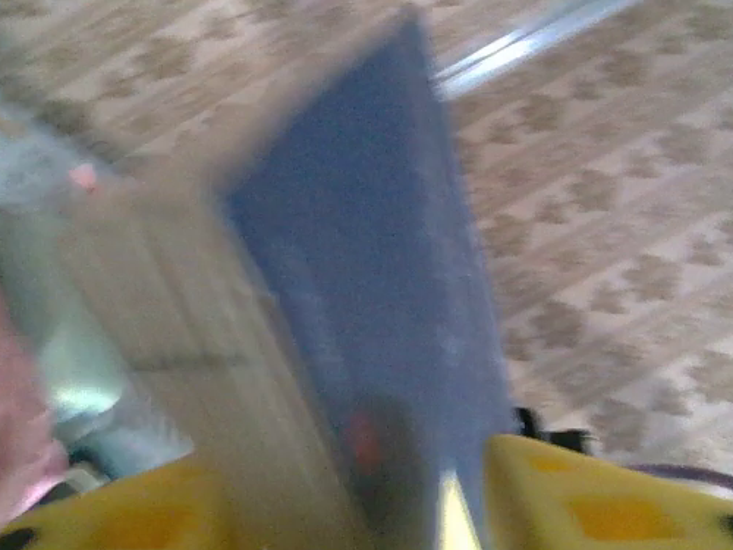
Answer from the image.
Q1. Which is nearest the camera out of the point at <84, 434> and the blurred book at pixel <377, 267>?
A1. blurred book at pixel <377, 267>

Q2. how far between the point at <705, 351> and the blurred book at pixel <377, 267>
In centimeters, please. Leave out the unit.
A2. 75.4

Q3. Let me know the depth of the point at <337, 35>. In centimeters, please. Leave out the unit.
A3. 70.7

